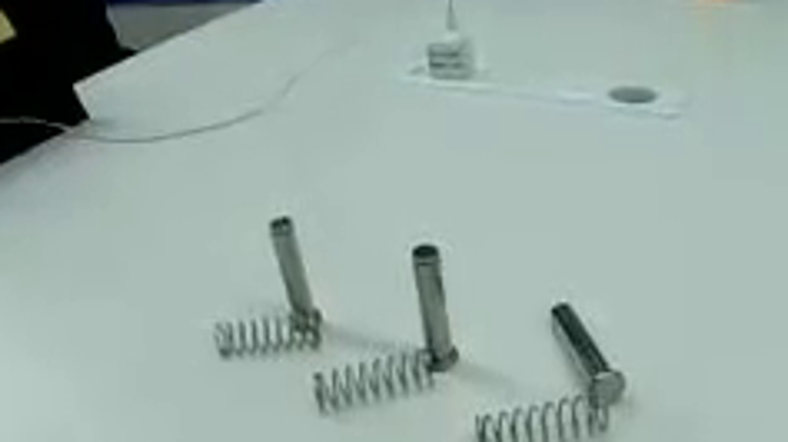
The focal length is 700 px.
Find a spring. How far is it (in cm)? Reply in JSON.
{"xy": [387, 377], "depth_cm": 30.3}
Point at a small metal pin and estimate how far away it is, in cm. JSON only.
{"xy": [603, 383], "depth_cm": 26.4}
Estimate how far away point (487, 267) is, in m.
0.369
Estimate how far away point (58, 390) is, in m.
0.319
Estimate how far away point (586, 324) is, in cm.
31.8
